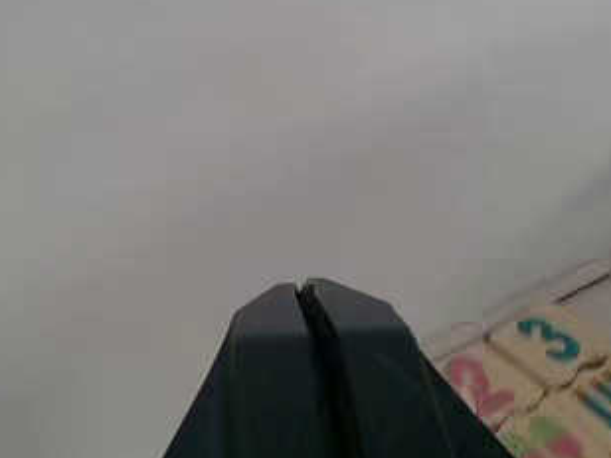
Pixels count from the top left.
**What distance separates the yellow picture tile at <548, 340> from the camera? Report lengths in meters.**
approx. 0.257 meters

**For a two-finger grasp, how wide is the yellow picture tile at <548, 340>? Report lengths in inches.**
approx. 1.0 inches

